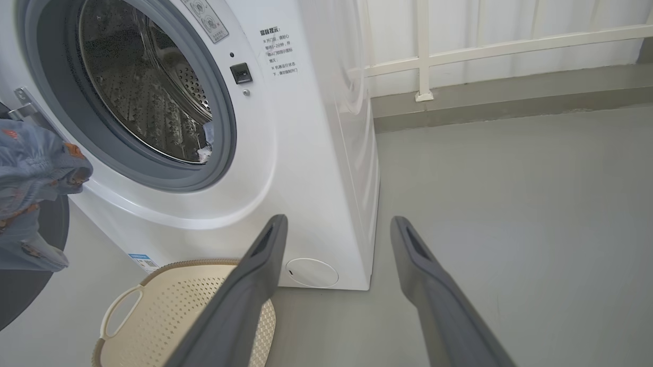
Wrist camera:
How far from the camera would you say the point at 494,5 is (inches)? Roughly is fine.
33 in.
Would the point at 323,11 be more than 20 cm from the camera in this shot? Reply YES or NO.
YES.
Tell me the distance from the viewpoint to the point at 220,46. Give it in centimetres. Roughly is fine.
30 cm.
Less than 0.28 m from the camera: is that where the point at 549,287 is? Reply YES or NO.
NO.
